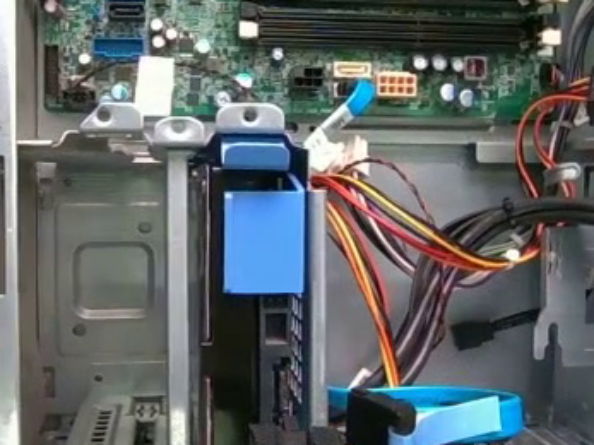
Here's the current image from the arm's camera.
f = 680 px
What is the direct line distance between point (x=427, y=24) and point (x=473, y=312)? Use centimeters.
14.6 cm
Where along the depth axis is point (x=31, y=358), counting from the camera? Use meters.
0.286 m
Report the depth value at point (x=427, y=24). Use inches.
12.6 in
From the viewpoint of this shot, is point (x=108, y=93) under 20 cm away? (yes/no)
no
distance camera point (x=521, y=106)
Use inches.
13.3 in
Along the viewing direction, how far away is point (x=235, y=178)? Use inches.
6.9 in
